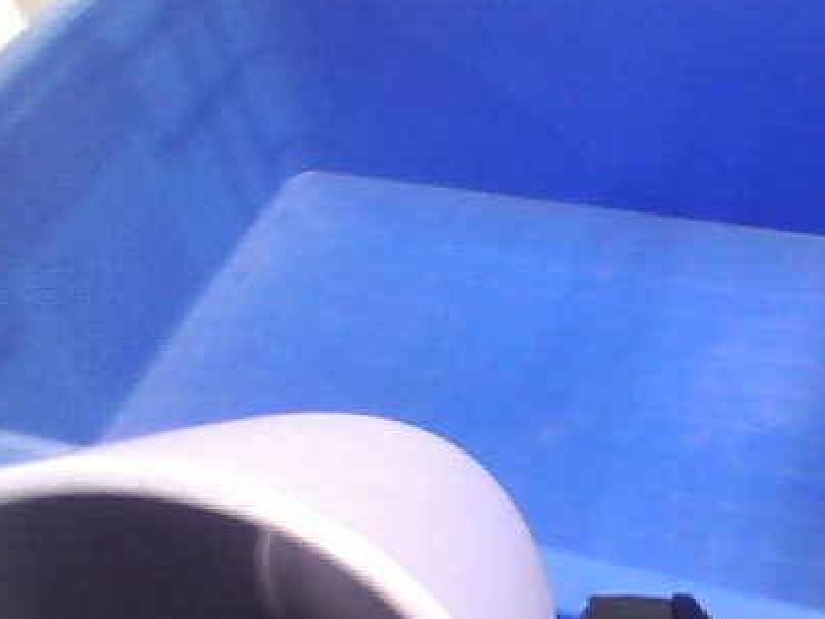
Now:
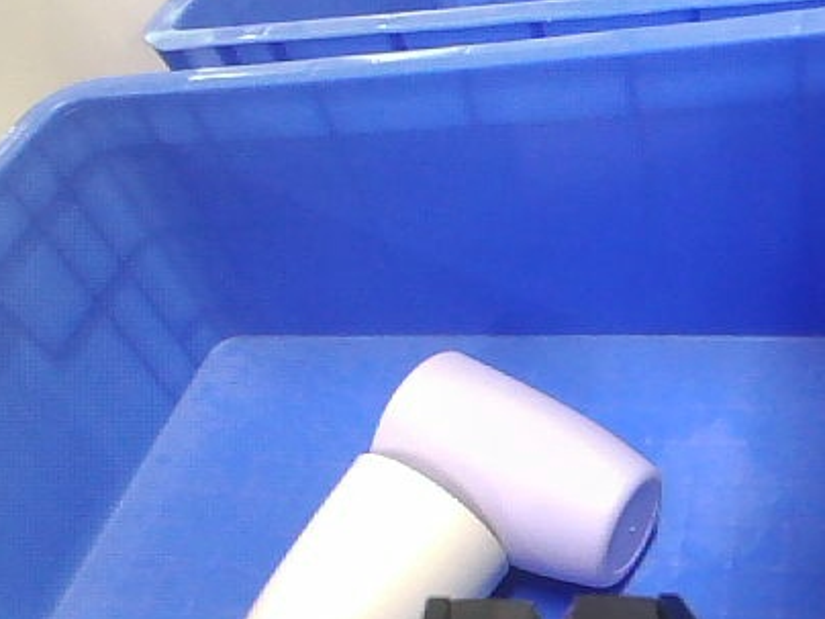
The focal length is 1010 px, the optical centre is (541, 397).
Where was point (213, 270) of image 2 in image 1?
[310, 96]
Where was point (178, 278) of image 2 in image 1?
[275, 99]
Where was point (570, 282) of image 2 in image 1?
[668, 159]
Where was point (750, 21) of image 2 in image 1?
out of view
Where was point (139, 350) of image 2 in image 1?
[232, 162]
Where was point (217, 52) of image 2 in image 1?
out of view
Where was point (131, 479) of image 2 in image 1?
[208, 288]
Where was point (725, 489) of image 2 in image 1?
[797, 368]
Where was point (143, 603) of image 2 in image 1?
[224, 402]
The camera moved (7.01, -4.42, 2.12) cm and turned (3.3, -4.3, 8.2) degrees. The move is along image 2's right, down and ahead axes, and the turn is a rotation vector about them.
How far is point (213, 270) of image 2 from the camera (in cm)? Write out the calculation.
Same point in image 1: (310, 96)
Lens distortion: small
Corrected for the turn = (310, 96) rotated by (-3.3, 4.3, -8.2) degrees = (356, 192)
Parallax in x = 356 - 213 = 143 px
Pixels from centre = 356 - 541 = -185 px
Depth = (focal length · move right - pixels from centre · move ahead) / parallax = (1010 · 7.01 - (-185) · 2.12) / 143 = (7080.1 - (-392.2)) / 143 = 7472.3 / 143 = 52.3 cm
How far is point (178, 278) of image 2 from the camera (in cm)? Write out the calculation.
Same point in image 1: (275, 99)
Lens distortion: small
Corrected for the turn = (275, 99) rotated by (-3.3, 4.3, -8.2) degrees = (323, 200)
Parallax in x = 323 - 178 = 145 px
Pixels from centre = 323 - 541 = -218 px
Depth = (focal length · move right - pixels from centre · move ahead) / parallax = (1010 · 7.01 - (-218) · 2.12) / 145 = (7080.1 - (-462.16)) / 145 = 7542.26 / 145 = 52.0 cm
